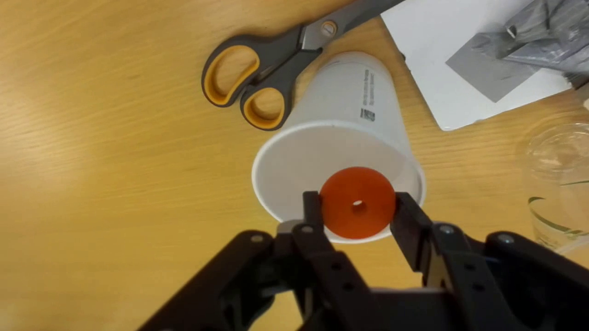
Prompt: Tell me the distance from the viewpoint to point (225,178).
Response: About 0.356 m.

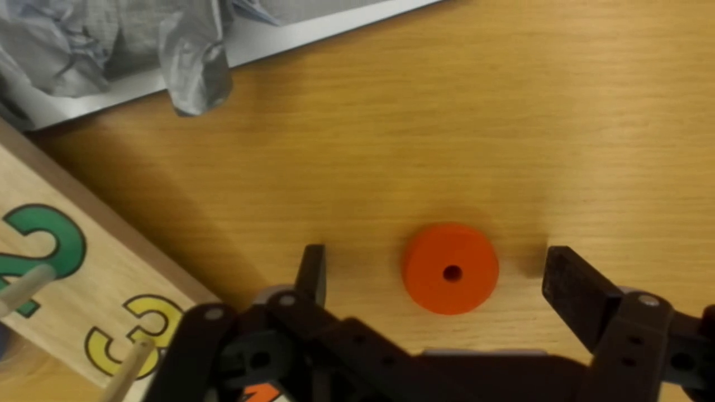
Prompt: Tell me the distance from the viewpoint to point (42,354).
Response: About 0.177 m.

